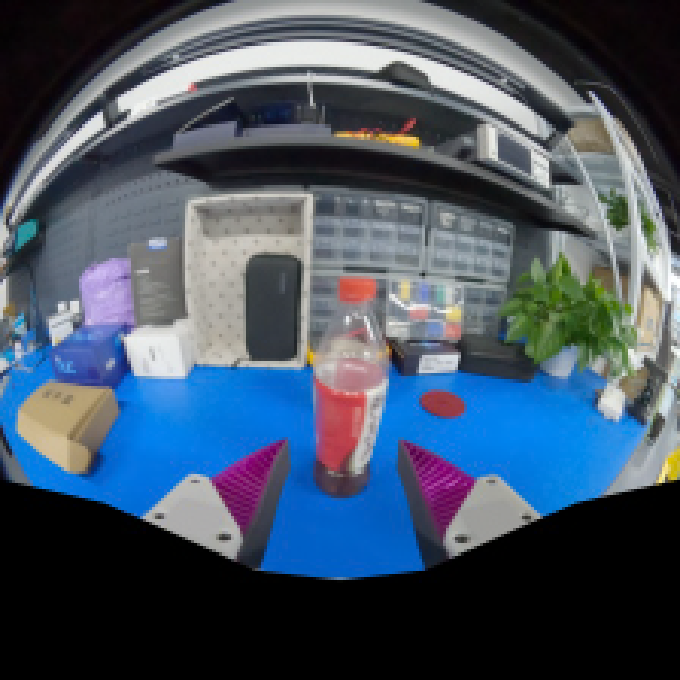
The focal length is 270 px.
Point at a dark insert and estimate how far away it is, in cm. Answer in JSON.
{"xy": [250, 280], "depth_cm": 47.2}
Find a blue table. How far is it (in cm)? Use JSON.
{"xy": [183, 456], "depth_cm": 28.1}
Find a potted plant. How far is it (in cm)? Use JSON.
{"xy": [566, 314], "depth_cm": 39.6}
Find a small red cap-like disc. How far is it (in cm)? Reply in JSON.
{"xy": [444, 402], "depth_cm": 45.1}
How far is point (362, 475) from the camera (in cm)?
26.0
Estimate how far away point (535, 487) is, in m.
0.24
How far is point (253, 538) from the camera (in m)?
0.07
